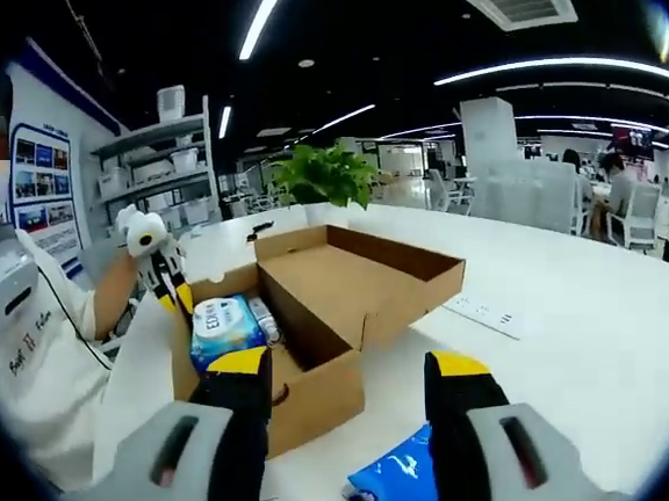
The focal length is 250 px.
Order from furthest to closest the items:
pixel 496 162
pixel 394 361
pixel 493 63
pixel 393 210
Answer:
1. pixel 493 63
2. pixel 393 210
3. pixel 496 162
4. pixel 394 361

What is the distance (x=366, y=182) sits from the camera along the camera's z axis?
0.790 m

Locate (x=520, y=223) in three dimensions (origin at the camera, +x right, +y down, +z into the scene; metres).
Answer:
(0.718, -0.101, 0.742)

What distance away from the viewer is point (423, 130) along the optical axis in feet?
15.613

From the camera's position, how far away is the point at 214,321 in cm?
29.4

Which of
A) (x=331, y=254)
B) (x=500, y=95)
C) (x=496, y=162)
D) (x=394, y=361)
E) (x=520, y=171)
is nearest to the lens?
(x=394, y=361)

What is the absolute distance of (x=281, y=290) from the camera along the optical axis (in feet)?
1.040

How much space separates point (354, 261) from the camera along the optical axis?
388mm

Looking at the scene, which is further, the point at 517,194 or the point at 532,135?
the point at 532,135

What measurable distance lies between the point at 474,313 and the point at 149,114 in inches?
178.59

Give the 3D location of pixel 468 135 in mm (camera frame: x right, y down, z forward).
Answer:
(2977, -2563, 4422)

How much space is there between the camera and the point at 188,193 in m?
3.526

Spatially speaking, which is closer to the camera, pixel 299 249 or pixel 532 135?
pixel 299 249

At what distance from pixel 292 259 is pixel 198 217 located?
2.328 m

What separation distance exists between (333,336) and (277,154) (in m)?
5.731

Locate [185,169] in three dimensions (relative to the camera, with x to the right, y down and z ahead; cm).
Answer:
(-159.3, -84.5, 215.3)

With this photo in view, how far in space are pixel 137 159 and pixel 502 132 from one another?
22.142ft

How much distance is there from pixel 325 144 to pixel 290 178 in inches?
201.49

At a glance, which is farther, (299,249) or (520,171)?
(520,171)

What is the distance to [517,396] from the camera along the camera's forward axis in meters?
0.170

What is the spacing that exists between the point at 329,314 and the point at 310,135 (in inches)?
227.50

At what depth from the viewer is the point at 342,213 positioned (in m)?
0.843

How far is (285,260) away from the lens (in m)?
0.418
